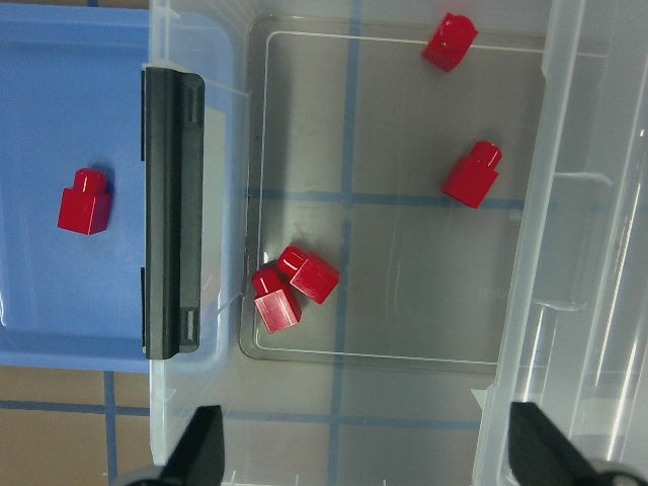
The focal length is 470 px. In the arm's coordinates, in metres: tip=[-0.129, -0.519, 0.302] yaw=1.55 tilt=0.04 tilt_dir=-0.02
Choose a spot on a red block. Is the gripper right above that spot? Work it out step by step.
Red block: pixel (84, 213)
Spot straight below the gripper: (341, 256)
Offset right in the picture ≈ -0.234 m
Offset up in the picture ≈ 0.051 m
Picture right, in the arm's axes = (cos(yaw), sin(yaw)) = (cos(1.55), sin(1.55)) = (0.021, 1.000)
Picture up, in the arm's axes = (-sin(yaw), cos(yaw)) = (-1.000, 0.021)
Move = offset right × picture right + offset up × picture up = -0.234 × (0.021, 1.000) + 0.051 × (-1.000, 0.021) = (-0.056, -0.233) m
New position = tip + move = (-0.129, -0.519) + (-0.056, -0.233) = (-0.185, -0.752) m
Length of the move = √((-0.056)² + (-0.233)²) = 0.240 m
Lined up (within 0.02 m)? 0.240 ≥ 0.02, so no
